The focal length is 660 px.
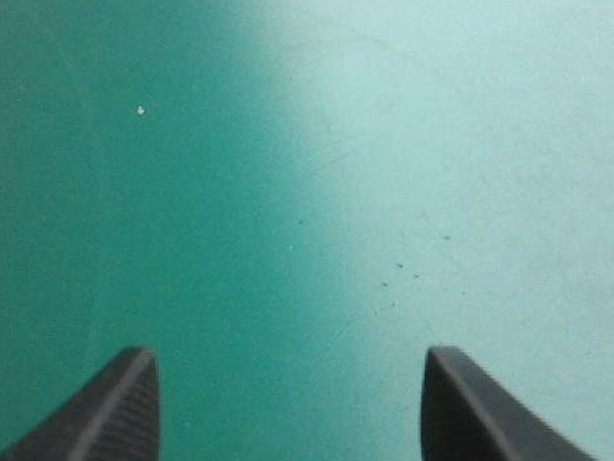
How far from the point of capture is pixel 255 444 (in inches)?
12.19

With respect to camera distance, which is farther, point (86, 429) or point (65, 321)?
point (65, 321)

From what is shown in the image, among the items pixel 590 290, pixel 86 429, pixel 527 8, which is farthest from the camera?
pixel 527 8

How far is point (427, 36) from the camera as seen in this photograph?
45.5 centimetres

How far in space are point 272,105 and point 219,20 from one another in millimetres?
117

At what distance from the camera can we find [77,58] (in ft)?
1.743

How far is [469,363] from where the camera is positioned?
0.362 ft

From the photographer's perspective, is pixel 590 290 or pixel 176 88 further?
pixel 176 88

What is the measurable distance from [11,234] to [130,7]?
23.8cm

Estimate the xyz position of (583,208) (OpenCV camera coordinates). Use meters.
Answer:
(0.142, -0.011, 0.349)

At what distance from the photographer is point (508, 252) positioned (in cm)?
34.3

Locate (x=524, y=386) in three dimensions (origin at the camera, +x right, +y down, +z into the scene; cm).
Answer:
(9.6, 6.9, 30.0)

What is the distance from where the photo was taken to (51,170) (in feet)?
1.497

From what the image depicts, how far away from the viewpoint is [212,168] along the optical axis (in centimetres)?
42.4

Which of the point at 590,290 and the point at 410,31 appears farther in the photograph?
the point at 410,31

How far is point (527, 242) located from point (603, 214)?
0.041m

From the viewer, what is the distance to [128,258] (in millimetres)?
393

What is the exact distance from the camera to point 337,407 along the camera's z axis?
312 mm

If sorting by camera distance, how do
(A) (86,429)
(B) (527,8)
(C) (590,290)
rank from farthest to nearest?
(B) (527,8)
(C) (590,290)
(A) (86,429)

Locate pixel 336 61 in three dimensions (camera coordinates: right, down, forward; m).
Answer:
(0.020, -0.118, 0.462)

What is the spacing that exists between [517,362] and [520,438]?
0.767 ft

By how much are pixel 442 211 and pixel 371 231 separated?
0.132 ft

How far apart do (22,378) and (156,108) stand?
8.19 inches
